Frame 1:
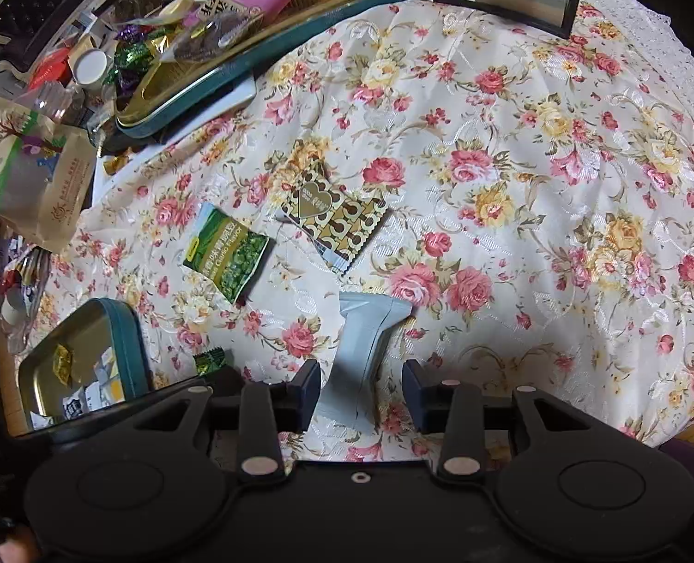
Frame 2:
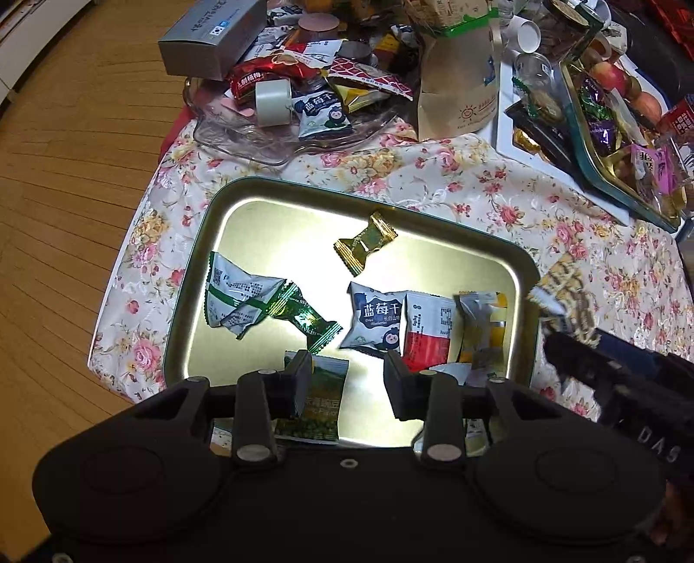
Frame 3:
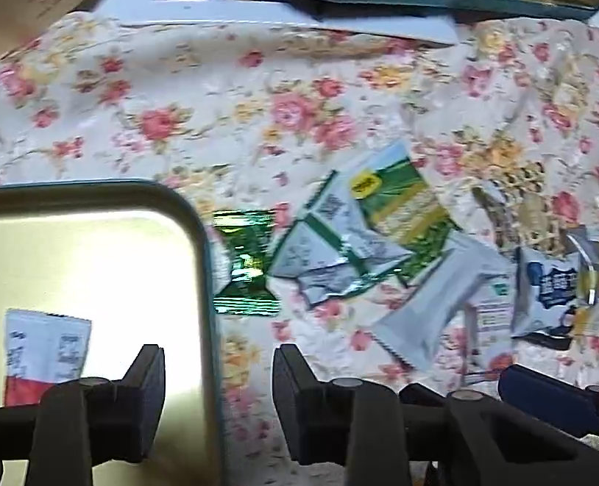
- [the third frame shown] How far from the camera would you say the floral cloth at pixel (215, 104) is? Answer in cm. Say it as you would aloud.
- Thirty-three centimetres.
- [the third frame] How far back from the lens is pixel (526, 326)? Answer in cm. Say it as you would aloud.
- Thirty-one centimetres.
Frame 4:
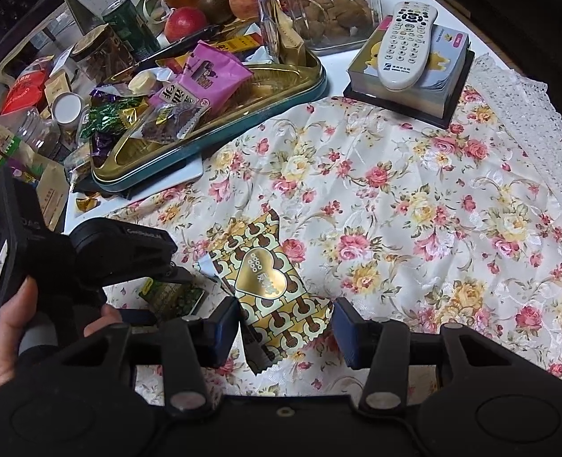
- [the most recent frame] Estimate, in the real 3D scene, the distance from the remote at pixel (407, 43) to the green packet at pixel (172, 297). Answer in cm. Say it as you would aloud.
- Thirty-five centimetres.
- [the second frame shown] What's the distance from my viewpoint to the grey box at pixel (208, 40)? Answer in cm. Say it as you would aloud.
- Twenty-three centimetres.
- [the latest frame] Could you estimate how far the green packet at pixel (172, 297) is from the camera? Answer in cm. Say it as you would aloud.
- Thirty-one centimetres.
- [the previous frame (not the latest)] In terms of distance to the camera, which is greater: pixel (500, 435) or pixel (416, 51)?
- Pixel (416, 51).
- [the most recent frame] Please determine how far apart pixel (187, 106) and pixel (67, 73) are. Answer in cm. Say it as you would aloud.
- Forty-four centimetres.
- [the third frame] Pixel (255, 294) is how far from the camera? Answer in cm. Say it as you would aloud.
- Twenty-nine centimetres.
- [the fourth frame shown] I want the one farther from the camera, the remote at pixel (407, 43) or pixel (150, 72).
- Pixel (150, 72).
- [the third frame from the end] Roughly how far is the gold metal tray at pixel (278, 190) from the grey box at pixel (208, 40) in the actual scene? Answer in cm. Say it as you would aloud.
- Eighteen centimetres.
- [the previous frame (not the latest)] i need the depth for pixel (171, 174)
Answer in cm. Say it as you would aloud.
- Thirty-one centimetres.
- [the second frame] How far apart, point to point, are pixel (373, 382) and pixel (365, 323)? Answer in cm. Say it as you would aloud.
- Five centimetres.
